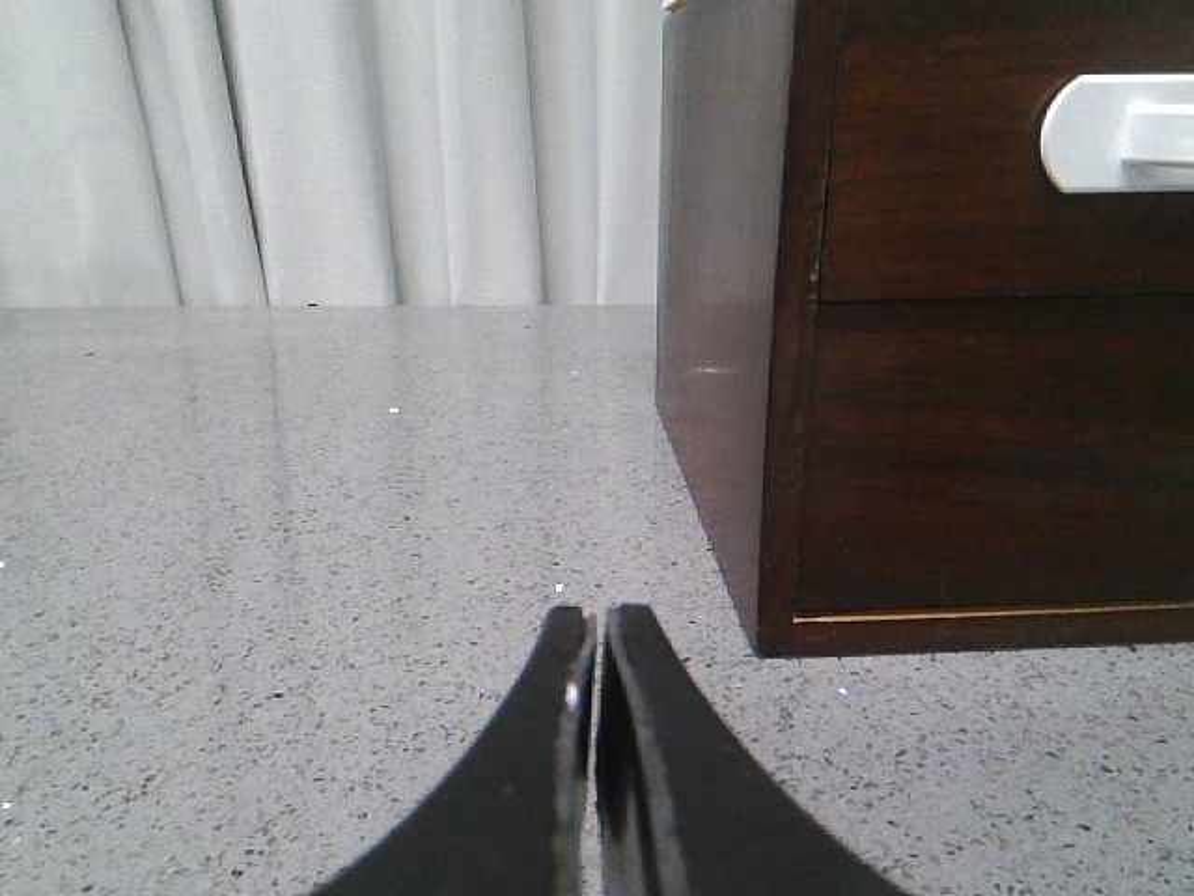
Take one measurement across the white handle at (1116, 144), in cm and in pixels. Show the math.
True span ≈ 2.9 cm
Endpoints: (1116, 75), (1116, 193)
Span in pixels = 193 - 75 = 118 px
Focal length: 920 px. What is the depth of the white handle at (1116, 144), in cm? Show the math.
Depth = focal length * true span / span in pixels = 920 * 2.9 / 118 = 22.6 cm
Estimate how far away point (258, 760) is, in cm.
25.3
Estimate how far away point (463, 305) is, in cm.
75.6
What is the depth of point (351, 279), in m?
0.745
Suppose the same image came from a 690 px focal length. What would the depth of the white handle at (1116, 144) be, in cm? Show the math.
Depth = focal length * true span / span in pixels = 690 * 2.9 / 118 = 17.0 cm
